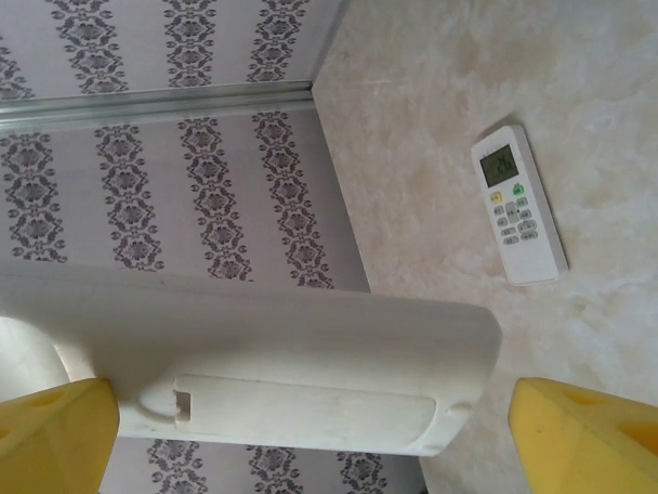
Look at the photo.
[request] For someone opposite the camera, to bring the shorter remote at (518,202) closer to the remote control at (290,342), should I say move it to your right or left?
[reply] right
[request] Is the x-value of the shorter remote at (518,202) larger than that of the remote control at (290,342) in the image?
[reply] yes
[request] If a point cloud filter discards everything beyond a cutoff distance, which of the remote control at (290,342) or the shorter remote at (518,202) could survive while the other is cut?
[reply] the remote control
